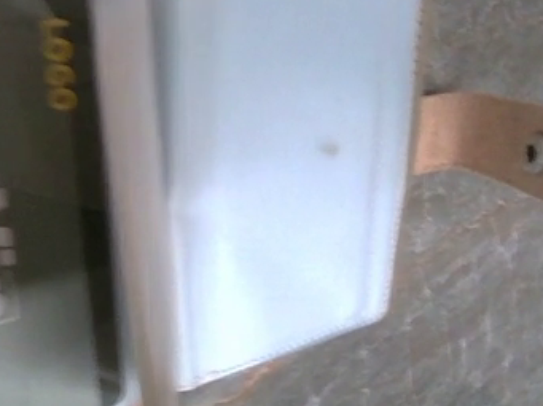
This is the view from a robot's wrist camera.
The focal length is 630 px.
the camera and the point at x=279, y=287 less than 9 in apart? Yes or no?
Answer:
yes
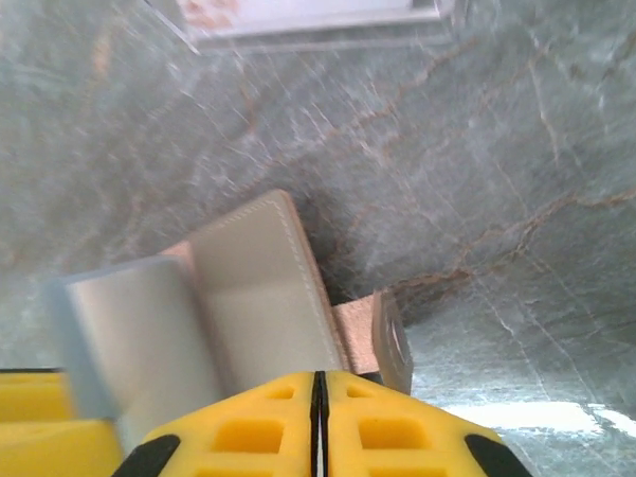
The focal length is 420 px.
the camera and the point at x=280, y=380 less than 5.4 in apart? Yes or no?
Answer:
yes
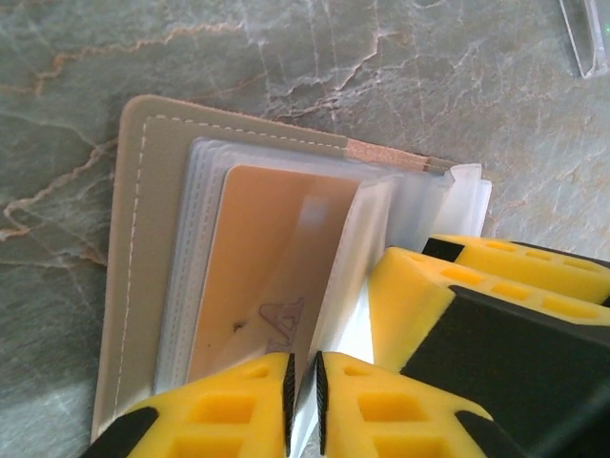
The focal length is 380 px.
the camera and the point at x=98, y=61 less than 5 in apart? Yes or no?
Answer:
yes
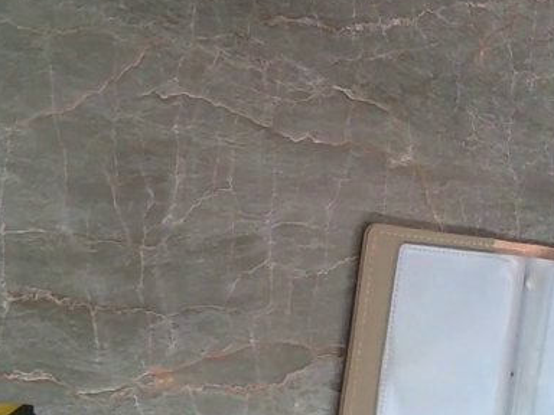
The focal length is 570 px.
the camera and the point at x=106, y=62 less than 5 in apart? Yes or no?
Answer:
no
